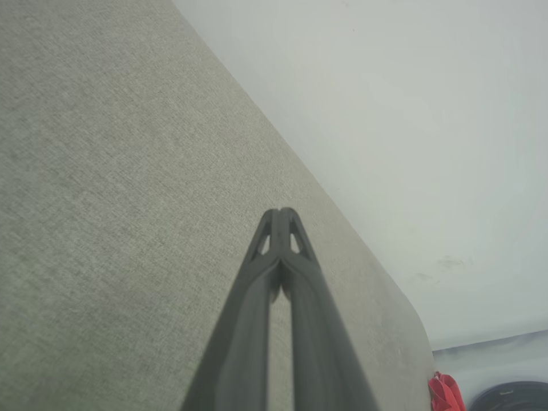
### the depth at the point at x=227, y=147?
0.302 m

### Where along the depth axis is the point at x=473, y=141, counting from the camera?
0.600 m

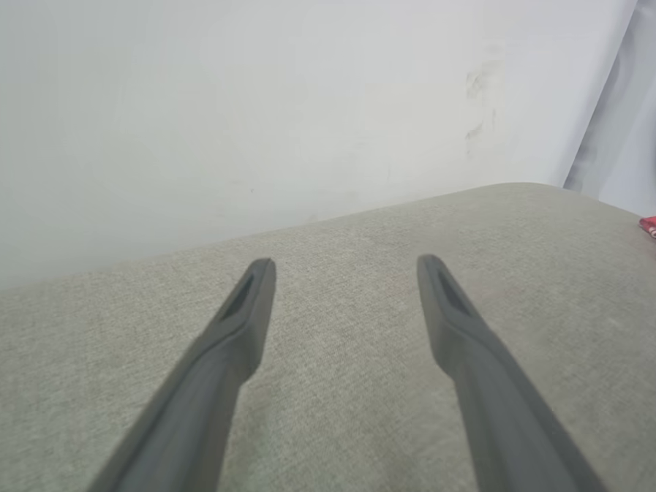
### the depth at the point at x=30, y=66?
0.316 m

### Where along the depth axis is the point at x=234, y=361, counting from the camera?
0.078 m

